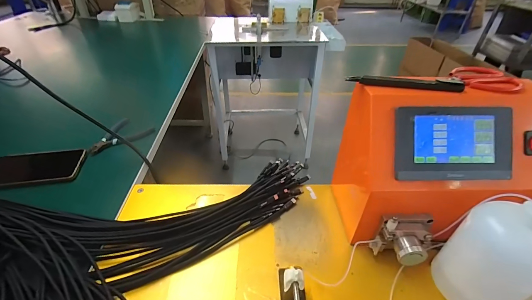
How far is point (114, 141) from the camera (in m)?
0.539
